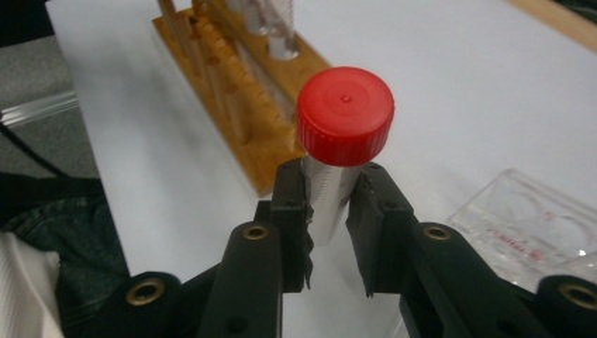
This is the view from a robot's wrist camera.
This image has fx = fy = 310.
**From this vantage point, how far off is the red cap? In centimeters, please. Roughly is fine.**
5 centimetres or so.

**How about the red cap, does it exceed 4 centimetres across?**
Nope

